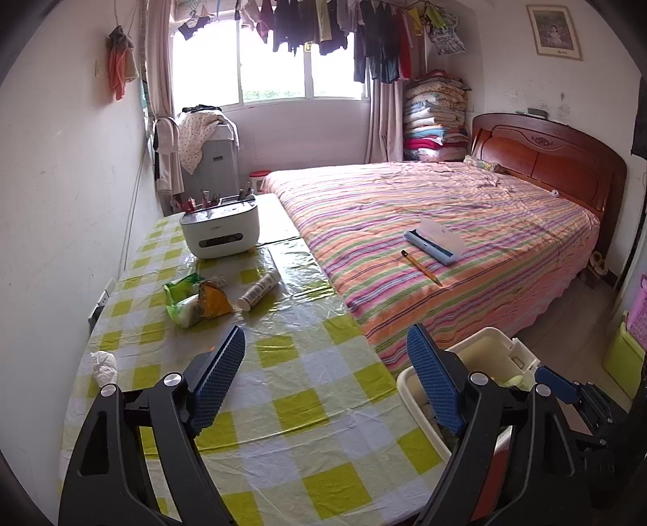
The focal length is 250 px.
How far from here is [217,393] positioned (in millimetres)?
81

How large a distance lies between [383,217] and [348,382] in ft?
1.86

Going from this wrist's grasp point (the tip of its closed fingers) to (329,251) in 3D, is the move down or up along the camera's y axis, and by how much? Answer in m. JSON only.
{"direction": "up", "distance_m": 0.071}

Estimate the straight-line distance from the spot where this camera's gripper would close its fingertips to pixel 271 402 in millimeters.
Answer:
213

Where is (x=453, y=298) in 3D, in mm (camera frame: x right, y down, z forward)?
(260, 67, 453)

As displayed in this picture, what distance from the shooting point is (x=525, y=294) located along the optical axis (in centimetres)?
60.4

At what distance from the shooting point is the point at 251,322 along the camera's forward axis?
0.41m

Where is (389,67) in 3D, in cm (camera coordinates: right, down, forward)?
(65.5, -201.6, 188.5)

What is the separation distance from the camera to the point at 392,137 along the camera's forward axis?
100.31 inches

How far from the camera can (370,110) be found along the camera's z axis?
252.0 cm

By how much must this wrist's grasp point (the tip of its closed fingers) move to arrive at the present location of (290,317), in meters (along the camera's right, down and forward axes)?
(-0.059, 0.053, 0.285)

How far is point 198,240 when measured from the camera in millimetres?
543

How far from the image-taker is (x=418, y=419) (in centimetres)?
23.8

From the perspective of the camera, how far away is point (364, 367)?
321 millimetres

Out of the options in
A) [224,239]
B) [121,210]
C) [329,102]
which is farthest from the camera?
[329,102]

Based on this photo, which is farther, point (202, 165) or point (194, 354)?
point (202, 165)

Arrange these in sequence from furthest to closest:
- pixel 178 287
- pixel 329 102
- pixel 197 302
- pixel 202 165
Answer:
pixel 329 102 > pixel 202 165 > pixel 178 287 > pixel 197 302

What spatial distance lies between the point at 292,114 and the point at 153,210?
185.4 cm

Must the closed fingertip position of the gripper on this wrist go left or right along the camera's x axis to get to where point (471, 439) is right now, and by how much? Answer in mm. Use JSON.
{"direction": "right", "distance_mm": 40}

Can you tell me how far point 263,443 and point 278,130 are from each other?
279.9cm

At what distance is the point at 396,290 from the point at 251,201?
41.1 cm

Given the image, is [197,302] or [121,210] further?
[121,210]

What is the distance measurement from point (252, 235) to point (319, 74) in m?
2.70

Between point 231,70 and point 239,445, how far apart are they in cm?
295.5

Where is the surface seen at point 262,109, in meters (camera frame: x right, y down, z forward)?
(-0.672, -1.677, 2.240)

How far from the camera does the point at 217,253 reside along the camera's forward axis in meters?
0.58

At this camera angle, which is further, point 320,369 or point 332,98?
point 332,98
